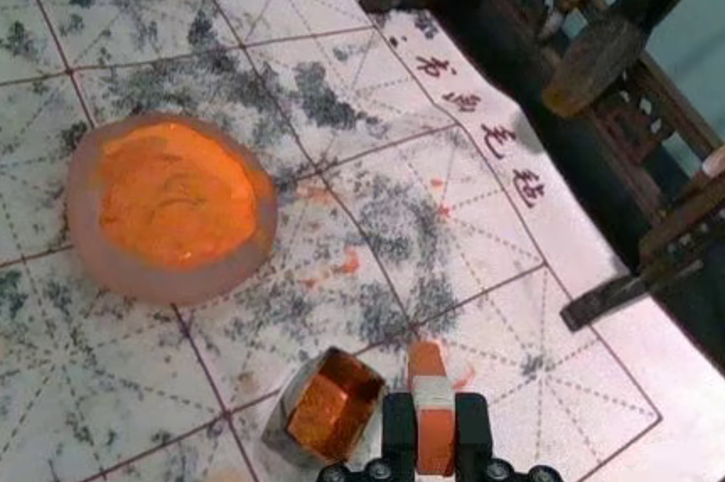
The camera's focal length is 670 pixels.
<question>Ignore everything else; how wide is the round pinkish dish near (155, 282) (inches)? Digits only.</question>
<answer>3.6</answer>
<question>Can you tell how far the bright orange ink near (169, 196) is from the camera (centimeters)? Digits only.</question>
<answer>30.7</answer>
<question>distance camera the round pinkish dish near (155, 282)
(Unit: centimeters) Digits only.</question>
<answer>28.4</answer>
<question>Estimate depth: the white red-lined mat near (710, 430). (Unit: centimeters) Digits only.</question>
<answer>34.4</answer>
